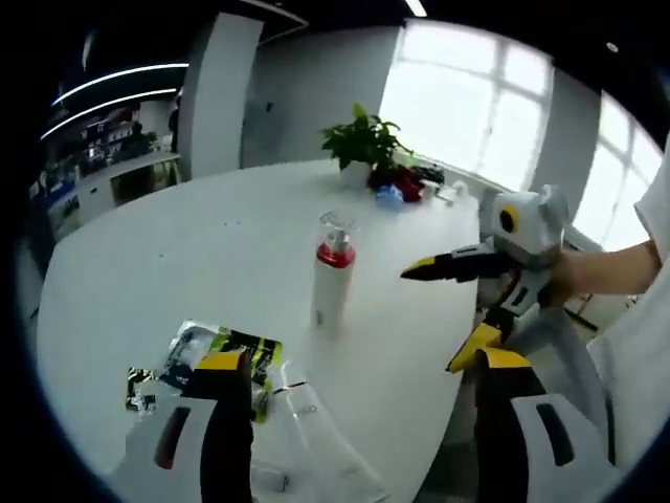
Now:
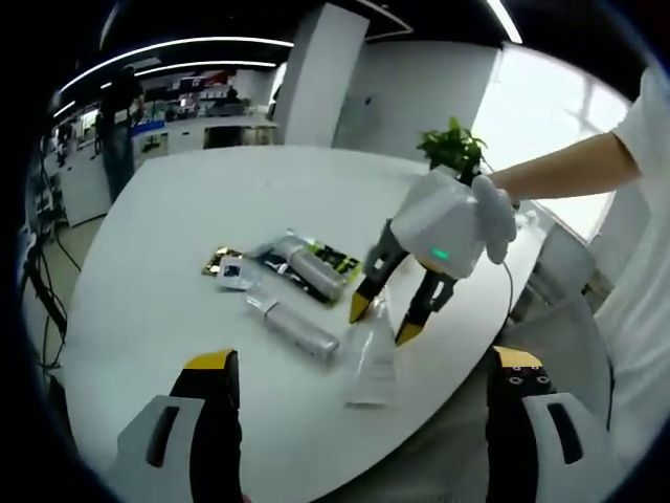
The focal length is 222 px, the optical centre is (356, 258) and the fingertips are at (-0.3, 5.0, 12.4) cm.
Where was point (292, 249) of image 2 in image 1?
[199, 349]
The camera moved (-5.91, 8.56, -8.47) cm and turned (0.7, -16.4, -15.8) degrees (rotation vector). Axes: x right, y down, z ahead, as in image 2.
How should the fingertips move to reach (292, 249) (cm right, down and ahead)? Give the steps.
Match in image 1: (199, 349)
Lens distortion: too large to triangulate
Depth by eye ≈ 31.0 cm
Right of the camera ≈ -9.2 cm
Down from the camera ≈ -1.2 cm
Offset = (right, down, depth) - fingertips = (-9.2, -1.2, 31.0) - (-0.3, 5.0, 12.4) = (-8.9, -6.2, 18.6) cm
Between the fingers? no
